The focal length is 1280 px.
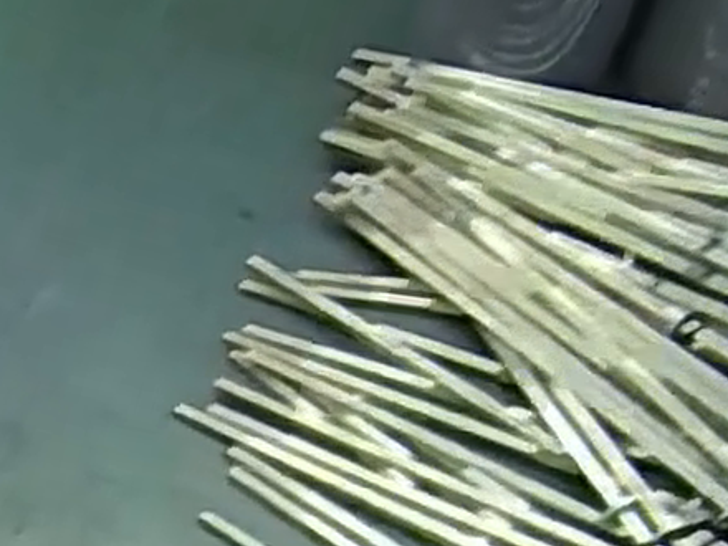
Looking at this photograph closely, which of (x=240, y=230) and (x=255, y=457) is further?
(x=240, y=230)

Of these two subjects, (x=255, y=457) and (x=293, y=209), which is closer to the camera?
(x=255, y=457)

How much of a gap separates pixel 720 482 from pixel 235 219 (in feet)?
0.549

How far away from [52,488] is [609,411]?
16.4 cm

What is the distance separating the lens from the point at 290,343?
0.389 m

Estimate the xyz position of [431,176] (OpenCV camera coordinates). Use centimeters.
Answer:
(2.1, -3.1, 40.9)

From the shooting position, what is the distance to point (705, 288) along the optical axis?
39.5cm

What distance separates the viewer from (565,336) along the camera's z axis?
1.291 feet

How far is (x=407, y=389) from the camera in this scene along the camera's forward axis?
384 mm

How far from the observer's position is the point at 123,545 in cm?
35.7

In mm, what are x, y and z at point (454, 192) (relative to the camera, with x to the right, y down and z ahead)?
(29, -26, 407)

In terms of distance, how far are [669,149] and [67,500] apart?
22.1 cm

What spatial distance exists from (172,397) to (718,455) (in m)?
0.161

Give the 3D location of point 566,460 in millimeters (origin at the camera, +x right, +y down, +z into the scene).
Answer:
(59, 54, 378)

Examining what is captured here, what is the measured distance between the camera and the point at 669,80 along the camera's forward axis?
1.469 feet

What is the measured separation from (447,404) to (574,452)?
0.130ft

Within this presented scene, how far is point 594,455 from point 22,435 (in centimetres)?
16.6

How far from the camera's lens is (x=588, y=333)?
1.292 feet

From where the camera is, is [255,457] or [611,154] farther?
[611,154]

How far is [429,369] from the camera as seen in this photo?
1.275 feet

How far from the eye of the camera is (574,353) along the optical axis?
1.285 feet
